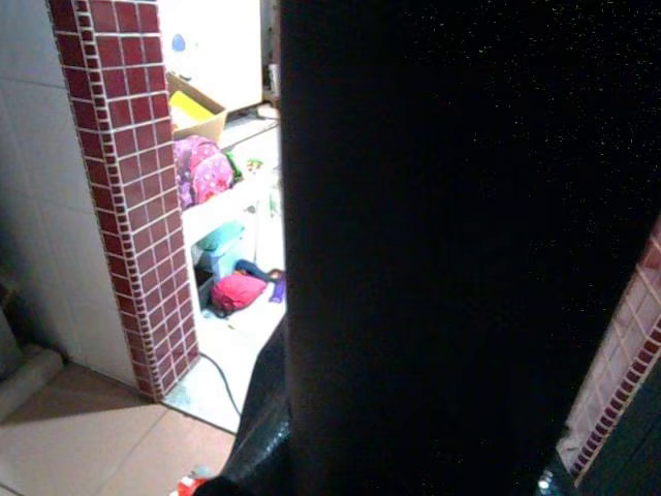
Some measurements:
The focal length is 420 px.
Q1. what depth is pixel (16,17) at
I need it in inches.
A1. Pixel (16,17) sits about 26.7 in away.

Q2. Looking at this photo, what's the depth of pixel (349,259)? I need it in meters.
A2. 0.060 m from the camera.

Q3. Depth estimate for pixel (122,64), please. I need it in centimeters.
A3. Depth: 70.6 cm.

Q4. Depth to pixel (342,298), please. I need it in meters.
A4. Roughly 0.063 m.

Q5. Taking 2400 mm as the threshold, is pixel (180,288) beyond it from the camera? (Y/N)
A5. N

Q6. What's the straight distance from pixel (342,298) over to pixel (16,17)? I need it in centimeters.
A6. Straight line: 87.9 cm.

